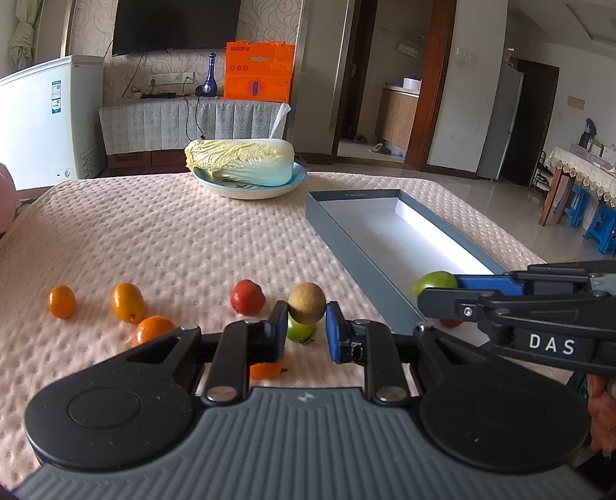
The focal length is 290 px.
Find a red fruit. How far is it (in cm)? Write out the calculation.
Position in the image: (246, 297)
Edges: (233, 288), (261, 308)
Span in pixels = √((261 - 233)² + (308 - 288)²) = 34 px
Actual span ≈ 3.0 cm
Distance from the camera = focal length · actual span / span in pixels = 290 · 3.0 / 34 = 25.6 cm
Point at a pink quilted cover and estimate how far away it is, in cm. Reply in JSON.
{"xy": [161, 233], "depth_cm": 34.5}
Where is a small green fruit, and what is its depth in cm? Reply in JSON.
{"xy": [302, 334], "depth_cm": 22.4}
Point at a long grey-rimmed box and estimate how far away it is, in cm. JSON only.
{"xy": [385, 238], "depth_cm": 40.3}
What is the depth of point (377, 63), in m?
3.064
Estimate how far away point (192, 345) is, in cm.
8.5
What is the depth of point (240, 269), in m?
0.309
